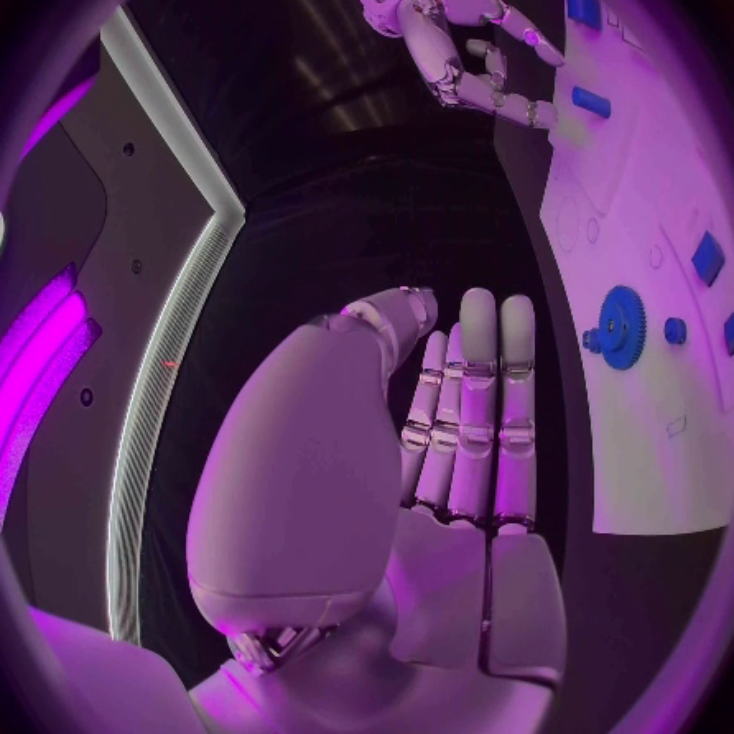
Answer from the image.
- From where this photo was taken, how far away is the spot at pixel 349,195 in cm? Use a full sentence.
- Relative to the camera, the spot at pixel 349,195 sits at a depth of 102.2 cm.
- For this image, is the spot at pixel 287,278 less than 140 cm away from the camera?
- Yes.
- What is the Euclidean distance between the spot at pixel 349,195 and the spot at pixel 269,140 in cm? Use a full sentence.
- The Euclidean distance from the spot at pixel 349,195 to the spot at pixel 269,140 measures 77.4 cm.
